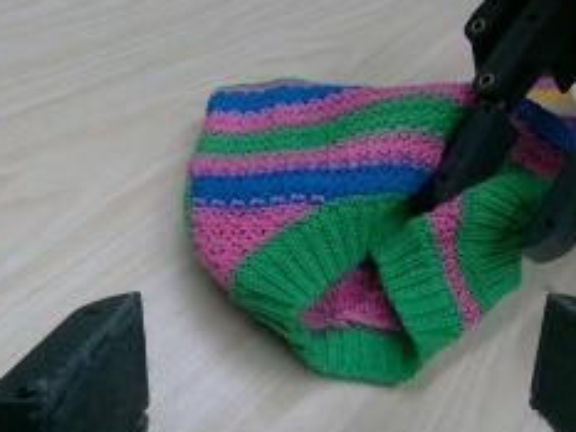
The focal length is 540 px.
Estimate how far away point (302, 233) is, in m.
0.165
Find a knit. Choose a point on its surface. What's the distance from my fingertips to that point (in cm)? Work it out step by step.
Where the fingertips would meet: at (340, 327), depth ~ 11.4 cm
Knit: at (369, 280), depth ~ 18.4 cm
Ahead = object depth - fingertip depth = 18.4 - 11.4 = 7.0 cm
Right of the fingertips ~ 1.6 cm
Down from the fingertips ~ -1.1 cm
Distance = sqrt(ahead**2 + right**2 + down**2) = sqrt(7.0**2 + 1.6**2 + (-1.1)**2) = 7.3 cm
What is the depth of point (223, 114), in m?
0.209
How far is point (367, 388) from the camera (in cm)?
17.2
